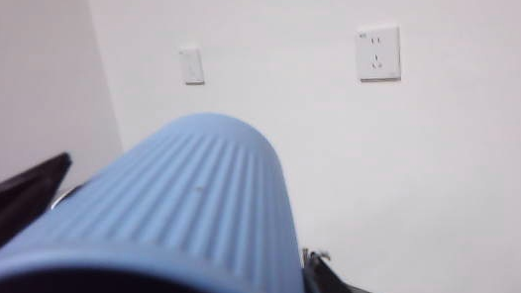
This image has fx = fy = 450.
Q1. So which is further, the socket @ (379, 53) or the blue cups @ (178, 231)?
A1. the socket

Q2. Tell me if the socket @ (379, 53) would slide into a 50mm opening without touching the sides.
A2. no

